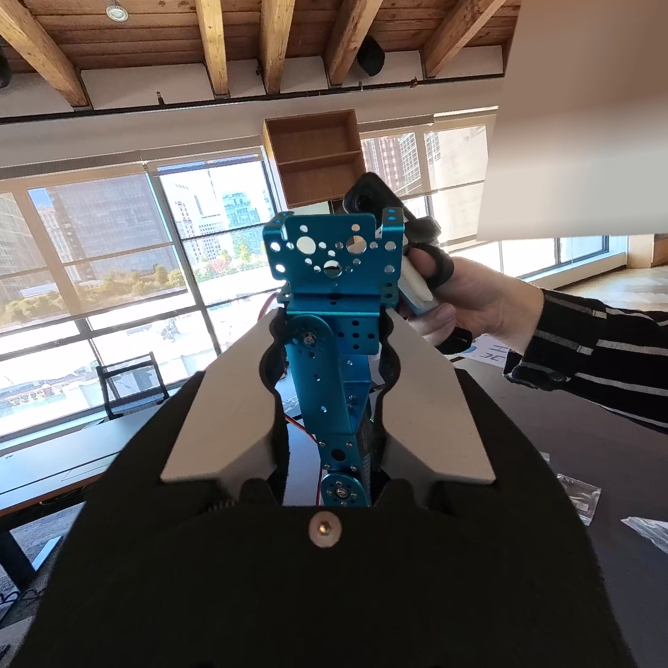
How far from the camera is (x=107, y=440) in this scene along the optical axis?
1.665 metres

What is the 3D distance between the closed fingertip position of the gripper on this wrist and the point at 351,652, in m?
0.128

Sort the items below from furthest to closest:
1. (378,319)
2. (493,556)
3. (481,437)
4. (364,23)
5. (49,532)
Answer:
(364,23) → (49,532) → (378,319) → (481,437) → (493,556)

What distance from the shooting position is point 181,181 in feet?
10.140

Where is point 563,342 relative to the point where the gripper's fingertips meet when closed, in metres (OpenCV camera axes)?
(0.187, 0.021, 0.074)

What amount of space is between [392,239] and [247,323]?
369.4cm

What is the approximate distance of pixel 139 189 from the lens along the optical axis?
299.8 cm

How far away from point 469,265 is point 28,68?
4003 millimetres

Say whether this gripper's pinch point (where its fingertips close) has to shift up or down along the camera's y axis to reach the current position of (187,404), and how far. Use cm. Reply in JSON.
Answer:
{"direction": "down", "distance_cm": 3.5}

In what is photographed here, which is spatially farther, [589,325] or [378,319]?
[589,325]

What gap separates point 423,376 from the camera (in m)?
0.089

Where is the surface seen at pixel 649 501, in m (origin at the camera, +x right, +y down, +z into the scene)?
(0.332, 0.176, 0.295)

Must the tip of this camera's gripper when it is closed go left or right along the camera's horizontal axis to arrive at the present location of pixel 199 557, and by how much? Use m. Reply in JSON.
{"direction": "left", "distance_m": 0.022}

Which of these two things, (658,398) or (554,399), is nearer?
(658,398)

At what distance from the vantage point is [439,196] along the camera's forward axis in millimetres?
4037

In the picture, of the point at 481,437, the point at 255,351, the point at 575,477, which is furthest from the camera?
the point at 575,477

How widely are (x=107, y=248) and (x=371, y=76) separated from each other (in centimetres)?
349.9

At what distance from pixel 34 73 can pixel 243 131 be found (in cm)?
169.5

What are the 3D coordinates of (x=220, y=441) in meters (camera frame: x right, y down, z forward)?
(-0.028, 0.027, 0.070)

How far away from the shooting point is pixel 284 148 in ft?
10.010

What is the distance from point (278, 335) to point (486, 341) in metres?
0.790

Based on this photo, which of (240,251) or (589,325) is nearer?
(589,325)

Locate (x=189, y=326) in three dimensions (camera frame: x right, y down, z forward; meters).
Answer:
(-1.765, -0.096, 3.430)

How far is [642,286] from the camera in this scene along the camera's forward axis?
396.7cm

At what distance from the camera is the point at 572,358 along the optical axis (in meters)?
0.228

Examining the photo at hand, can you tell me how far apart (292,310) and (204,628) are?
0.333 feet

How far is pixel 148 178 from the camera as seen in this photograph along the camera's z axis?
297.6 centimetres
